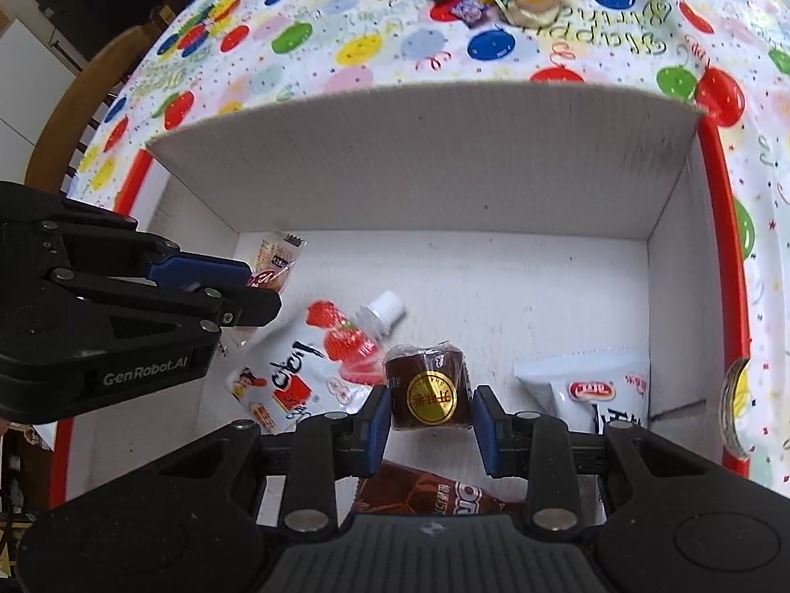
If the photo were cut vertically halfway between the gold seal located at (430, 391) and the white packet located at (588, 391), would the white packet located at (588, 391) be on the left or right piece?
Right.
In this photo, which edge of the white packet located at (588, 391) faces toward the gold seal located at (430, 391): right or left?
Left.
